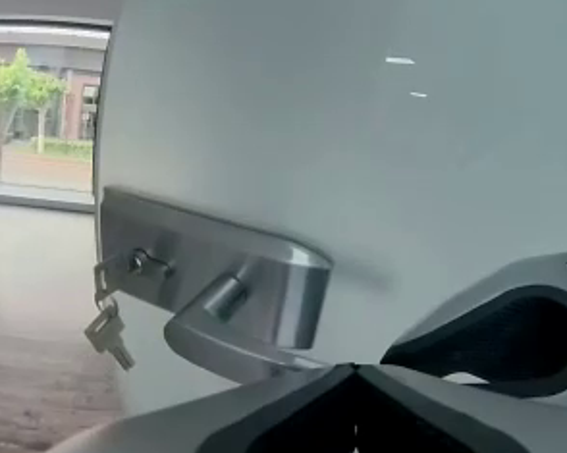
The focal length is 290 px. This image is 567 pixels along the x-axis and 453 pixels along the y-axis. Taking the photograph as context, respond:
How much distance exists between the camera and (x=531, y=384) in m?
0.07

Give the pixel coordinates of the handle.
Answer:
(236, 297)

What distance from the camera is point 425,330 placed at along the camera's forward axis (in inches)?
4.65

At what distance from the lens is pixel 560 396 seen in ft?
0.20

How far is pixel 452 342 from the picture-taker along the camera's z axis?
0.345 ft

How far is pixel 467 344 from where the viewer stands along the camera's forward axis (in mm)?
102

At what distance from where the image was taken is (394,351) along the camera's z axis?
0.405ft

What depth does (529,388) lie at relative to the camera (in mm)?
72

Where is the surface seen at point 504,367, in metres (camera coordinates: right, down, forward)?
(0.092, 0.063, 0.095)

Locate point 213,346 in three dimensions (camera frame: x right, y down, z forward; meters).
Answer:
(-0.036, 0.058, 0.140)

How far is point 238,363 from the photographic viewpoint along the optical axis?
0.449ft
